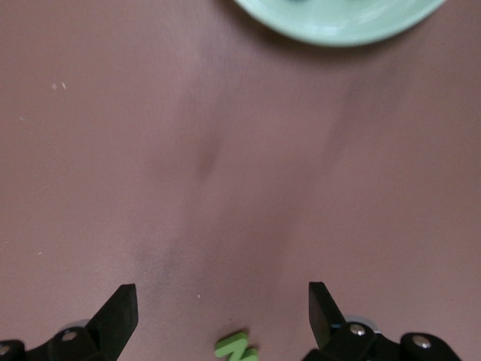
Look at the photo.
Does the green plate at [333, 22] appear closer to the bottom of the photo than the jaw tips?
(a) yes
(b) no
(b)
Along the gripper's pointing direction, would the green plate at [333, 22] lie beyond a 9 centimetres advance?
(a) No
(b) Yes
(a)
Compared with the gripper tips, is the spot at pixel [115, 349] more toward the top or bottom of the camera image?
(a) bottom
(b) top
(a)
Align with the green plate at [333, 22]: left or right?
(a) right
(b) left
(a)
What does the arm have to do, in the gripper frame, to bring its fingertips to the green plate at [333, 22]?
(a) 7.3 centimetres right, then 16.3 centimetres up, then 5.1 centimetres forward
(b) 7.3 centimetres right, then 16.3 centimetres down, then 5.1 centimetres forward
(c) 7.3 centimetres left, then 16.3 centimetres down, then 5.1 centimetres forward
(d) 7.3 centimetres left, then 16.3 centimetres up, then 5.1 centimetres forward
(a)
